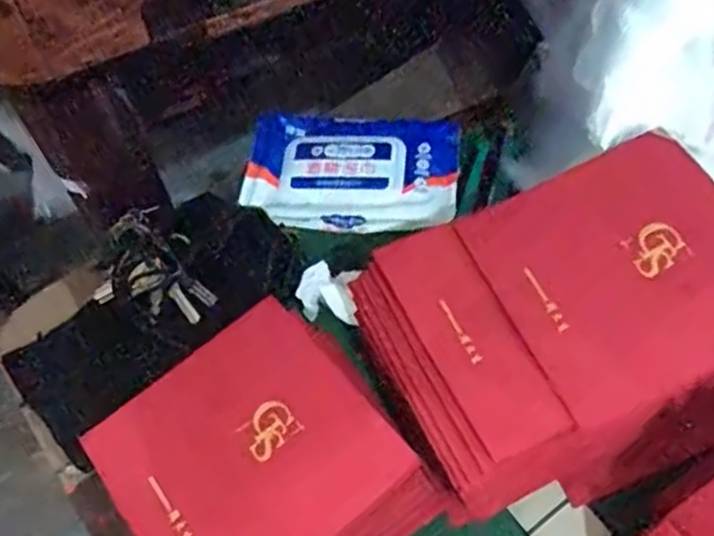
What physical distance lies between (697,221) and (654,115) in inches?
3.04

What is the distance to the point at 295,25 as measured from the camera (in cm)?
45.6

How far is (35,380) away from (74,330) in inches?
1.63

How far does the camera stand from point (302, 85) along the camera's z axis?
50.5cm

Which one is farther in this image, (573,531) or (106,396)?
(106,396)

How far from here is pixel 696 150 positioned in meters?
0.399

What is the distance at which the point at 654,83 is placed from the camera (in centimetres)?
40.6

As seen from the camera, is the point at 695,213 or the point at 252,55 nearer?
the point at 695,213

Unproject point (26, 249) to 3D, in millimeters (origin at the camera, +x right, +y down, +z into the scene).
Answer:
(-504, -27, 1028)

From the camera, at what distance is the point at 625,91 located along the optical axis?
1.346ft

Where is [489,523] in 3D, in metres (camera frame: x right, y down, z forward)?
(0.078, 0.151, 0.398)

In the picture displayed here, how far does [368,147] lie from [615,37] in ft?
0.647

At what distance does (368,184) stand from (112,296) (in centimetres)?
20.2

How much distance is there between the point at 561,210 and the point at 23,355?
0.367 meters

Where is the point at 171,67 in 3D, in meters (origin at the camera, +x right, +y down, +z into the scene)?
(-0.119, -0.129, 0.432)

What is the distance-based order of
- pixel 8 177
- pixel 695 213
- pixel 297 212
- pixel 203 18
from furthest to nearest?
1. pixel 8 177
2. pixel 297 212
3. pixel 203 18
4. pixel 695 213

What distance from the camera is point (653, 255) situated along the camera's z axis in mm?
366

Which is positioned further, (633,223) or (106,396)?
(106,396)

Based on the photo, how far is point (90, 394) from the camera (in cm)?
45.4

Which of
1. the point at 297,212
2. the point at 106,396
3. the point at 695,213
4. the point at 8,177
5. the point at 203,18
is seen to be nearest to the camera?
the point at 695,213

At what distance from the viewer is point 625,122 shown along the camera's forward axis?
41.0 centimetres

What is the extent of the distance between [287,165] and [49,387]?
0.234 meters

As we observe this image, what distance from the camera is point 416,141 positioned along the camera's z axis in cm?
53.1
